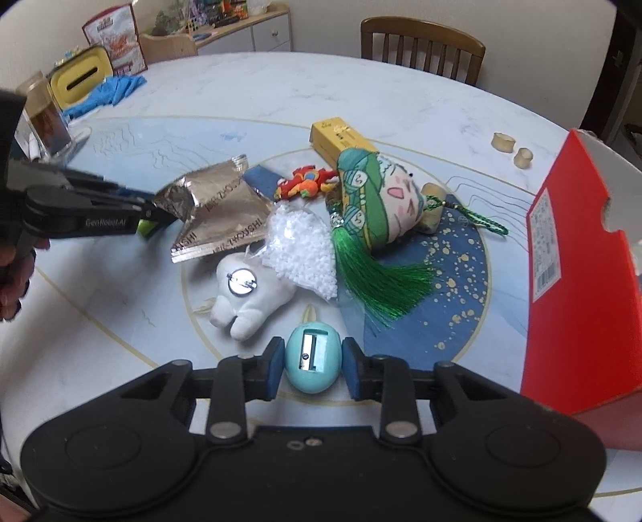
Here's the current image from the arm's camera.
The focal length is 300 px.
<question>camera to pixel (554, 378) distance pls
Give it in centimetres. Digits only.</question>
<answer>12.3</answer>
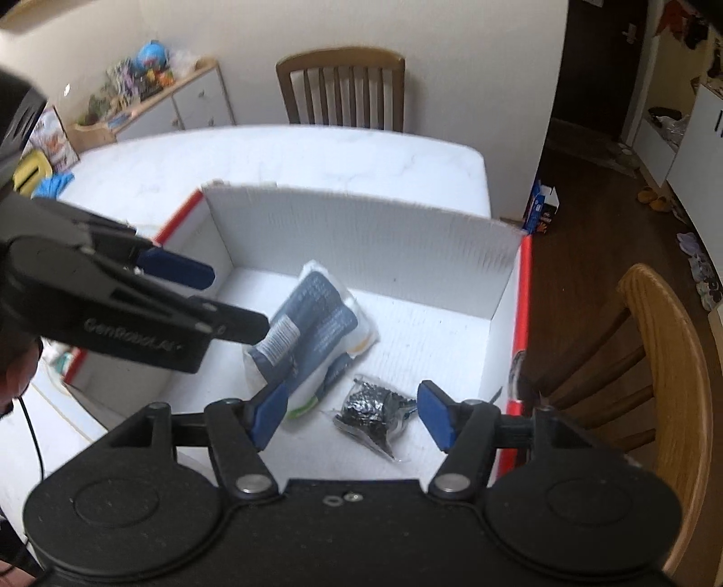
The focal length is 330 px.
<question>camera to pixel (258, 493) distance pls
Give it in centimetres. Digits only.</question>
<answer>5.3</answer>
